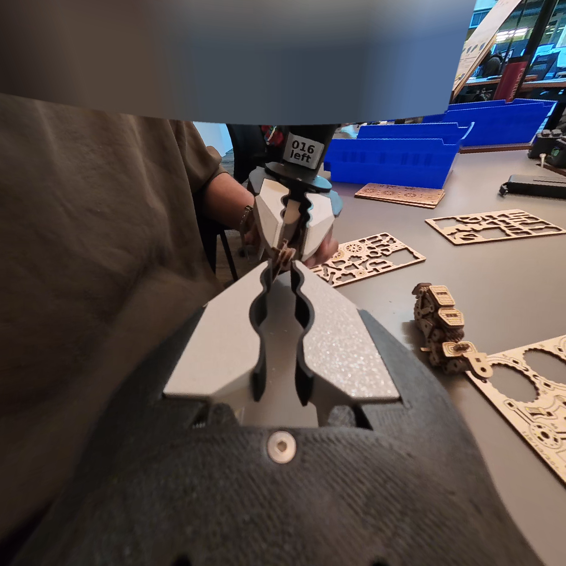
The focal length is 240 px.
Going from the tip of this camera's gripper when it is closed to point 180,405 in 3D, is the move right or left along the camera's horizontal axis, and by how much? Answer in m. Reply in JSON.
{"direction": "left", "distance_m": 0.027}

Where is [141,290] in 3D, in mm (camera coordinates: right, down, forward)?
(-135, 7, 227)

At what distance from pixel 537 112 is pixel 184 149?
3.283ft

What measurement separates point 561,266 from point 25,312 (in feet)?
1.711

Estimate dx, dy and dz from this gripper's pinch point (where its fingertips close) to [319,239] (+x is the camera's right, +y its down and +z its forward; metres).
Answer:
(0.027, -0.018, 0.023)

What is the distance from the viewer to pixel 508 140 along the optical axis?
75.2cm

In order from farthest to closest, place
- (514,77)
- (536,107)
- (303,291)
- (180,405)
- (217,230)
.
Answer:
(514,77)
(536,107)
(217,230)
(303,291)
(180,405)

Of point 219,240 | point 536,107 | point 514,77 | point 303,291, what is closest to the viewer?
point 303,291

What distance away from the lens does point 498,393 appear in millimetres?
188

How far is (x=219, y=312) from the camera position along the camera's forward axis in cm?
9.2

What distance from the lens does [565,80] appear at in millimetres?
1885

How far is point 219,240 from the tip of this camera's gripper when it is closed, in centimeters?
198.3

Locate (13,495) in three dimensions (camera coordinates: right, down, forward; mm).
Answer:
(-139, 109, 122)

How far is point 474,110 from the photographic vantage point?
716mm

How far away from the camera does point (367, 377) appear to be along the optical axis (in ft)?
0.224

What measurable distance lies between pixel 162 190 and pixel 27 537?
28.6cm

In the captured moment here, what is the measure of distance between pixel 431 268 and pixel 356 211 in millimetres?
213

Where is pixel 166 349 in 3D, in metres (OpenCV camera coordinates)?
(-0.037, 0.021, 0.076)

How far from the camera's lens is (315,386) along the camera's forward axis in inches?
2.77

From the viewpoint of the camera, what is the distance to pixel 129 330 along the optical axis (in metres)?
0.201

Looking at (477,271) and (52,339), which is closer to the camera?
(52,339)

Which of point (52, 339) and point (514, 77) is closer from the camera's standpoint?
point (52, 339)

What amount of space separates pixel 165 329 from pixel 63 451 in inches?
4.36

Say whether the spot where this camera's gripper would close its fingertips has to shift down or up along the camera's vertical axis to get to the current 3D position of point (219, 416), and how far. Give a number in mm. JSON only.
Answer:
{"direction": "down", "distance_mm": 47}

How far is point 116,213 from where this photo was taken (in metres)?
0.193

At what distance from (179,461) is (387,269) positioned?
1.067 ft
